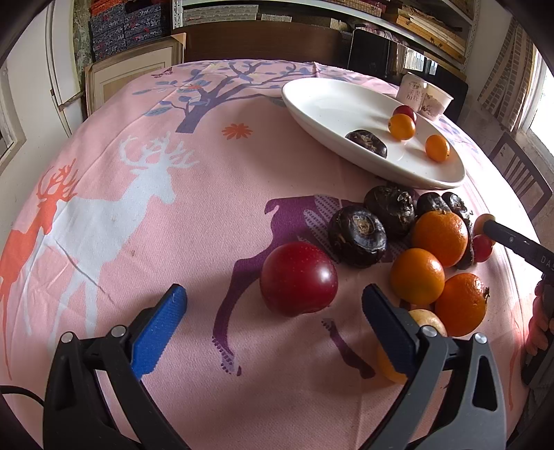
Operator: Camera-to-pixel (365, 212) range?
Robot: 13.4 centimetres
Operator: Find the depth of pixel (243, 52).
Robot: 81.9 centimetres
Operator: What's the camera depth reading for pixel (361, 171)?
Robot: 19.1 centimetres
